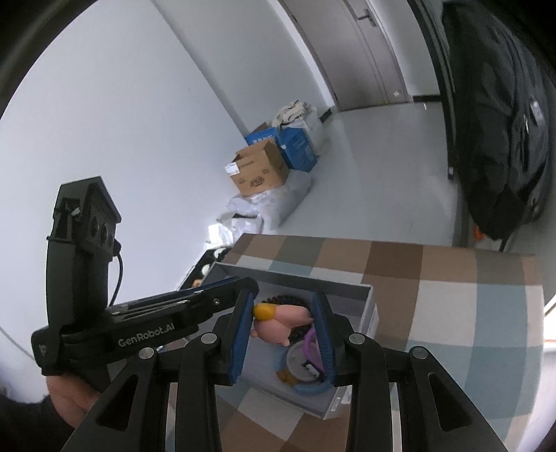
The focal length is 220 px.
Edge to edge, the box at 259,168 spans 11 inches.
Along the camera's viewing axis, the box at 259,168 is 40 inches out.
